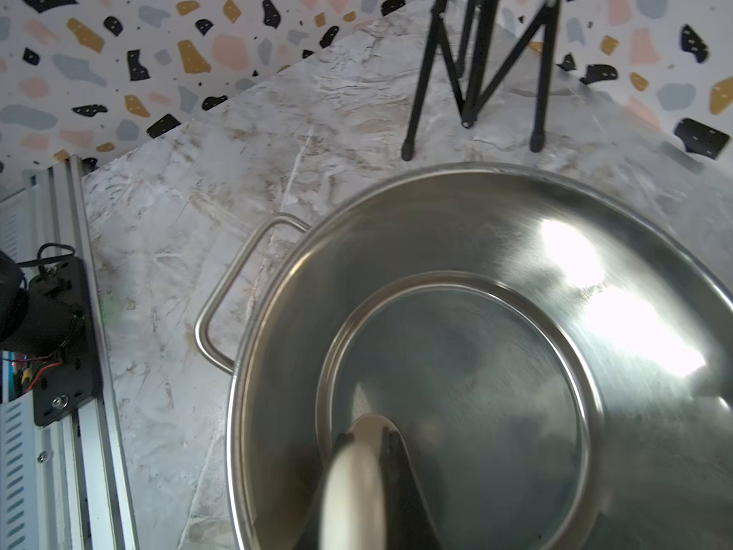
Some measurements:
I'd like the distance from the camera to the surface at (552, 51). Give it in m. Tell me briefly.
About 0.309 m.

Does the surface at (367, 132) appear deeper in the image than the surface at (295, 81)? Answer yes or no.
No.

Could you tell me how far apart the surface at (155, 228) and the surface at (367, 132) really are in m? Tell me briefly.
My estimate is 0.330 m.

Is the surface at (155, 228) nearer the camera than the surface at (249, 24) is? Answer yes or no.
Yes.

